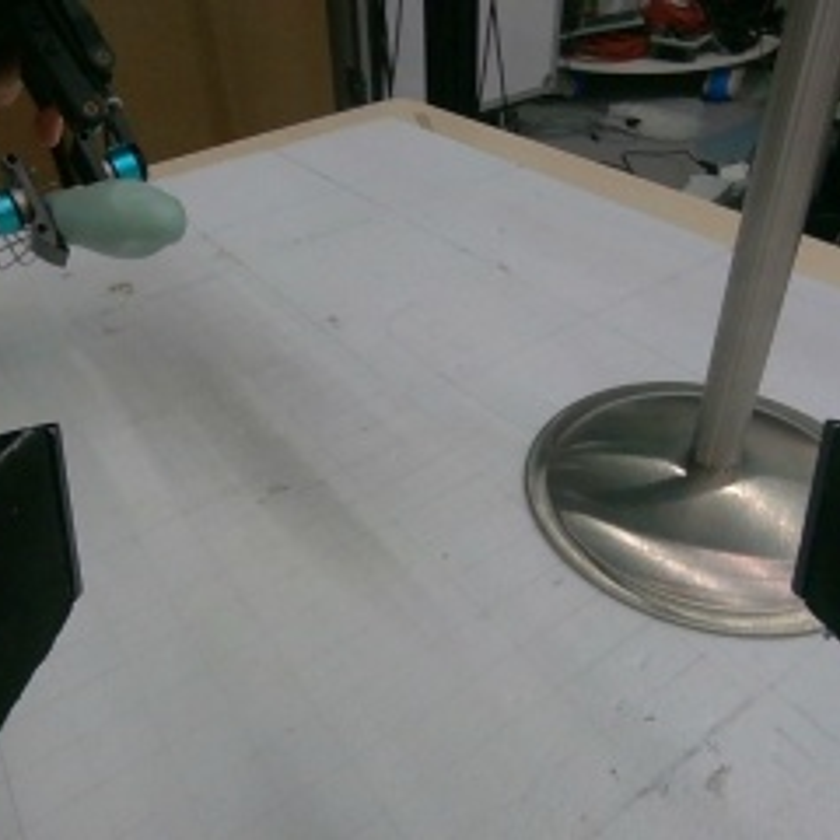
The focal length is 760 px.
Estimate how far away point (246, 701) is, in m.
0.260
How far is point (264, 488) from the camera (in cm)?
34.3
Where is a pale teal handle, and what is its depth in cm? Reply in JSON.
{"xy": [120, 218], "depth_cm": 24.3}
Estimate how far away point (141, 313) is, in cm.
48.0
